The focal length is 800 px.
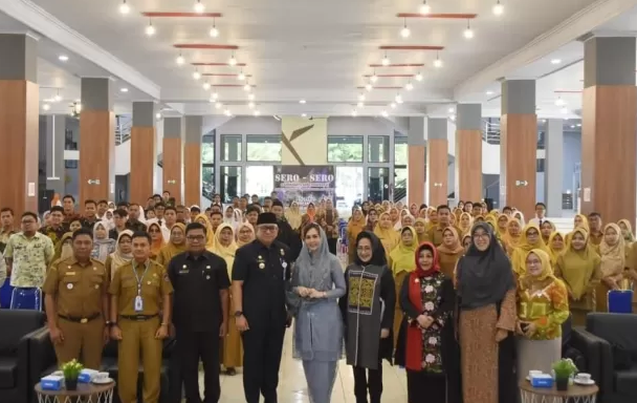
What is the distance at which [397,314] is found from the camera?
26.5ft

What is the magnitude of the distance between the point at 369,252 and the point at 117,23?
873 centimetres

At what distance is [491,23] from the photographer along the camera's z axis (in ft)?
43.5

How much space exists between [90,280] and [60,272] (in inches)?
9.4

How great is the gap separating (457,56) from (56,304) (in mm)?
12387

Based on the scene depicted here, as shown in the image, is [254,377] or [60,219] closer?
[254,377]

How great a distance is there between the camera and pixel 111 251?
8.89m

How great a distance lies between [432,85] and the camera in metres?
22.1

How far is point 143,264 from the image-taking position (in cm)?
606

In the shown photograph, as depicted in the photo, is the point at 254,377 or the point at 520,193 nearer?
the point at 254,377

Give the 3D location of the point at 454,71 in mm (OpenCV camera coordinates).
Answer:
(3284, -3133, 19382)

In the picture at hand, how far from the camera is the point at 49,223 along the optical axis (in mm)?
9561

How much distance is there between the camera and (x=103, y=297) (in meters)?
6.14

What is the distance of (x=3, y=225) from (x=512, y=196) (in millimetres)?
11469

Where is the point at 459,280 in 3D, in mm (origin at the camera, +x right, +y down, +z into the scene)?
(1069, 600, 6066)

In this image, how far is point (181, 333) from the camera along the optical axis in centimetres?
610

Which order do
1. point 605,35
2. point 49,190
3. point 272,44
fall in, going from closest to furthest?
point 605,35
point 272,44
point 49,190

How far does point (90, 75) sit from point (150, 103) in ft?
18.9

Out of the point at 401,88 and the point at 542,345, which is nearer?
the point at 542,345

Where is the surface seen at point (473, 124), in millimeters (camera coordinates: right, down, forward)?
(4537, -2262, 23513)

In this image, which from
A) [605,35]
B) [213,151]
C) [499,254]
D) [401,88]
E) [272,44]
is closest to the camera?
[499,254]

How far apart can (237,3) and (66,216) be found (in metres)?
3.95

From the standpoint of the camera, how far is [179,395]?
632cm
